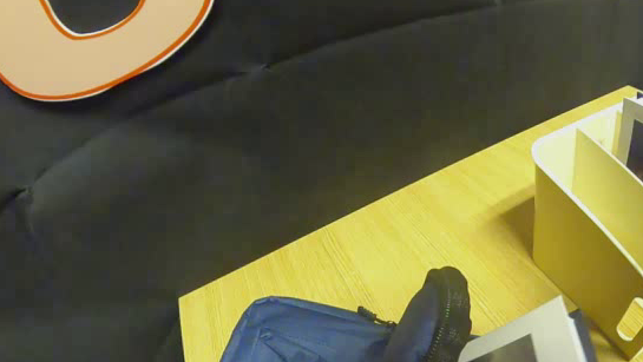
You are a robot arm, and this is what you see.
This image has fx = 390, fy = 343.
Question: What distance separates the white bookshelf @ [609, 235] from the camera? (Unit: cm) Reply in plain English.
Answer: Estimated at 26.9 cm.

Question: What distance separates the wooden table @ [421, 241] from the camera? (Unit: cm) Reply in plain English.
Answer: Estimated at 55.0 cm.

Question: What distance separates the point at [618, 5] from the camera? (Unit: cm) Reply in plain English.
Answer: Estimated at 48.4 cm.

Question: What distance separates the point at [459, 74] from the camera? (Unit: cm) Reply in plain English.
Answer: Estimated at 51.9 cm.

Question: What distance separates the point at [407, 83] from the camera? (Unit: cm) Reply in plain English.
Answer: Estimated at 50.3 cm.

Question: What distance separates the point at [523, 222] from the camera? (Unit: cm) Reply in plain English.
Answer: Estimated at 50.6 cm.

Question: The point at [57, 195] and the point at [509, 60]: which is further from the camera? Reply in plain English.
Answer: My answer is the point at [509, 60].

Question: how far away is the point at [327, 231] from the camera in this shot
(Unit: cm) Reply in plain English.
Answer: Maybe 62.9 cm.

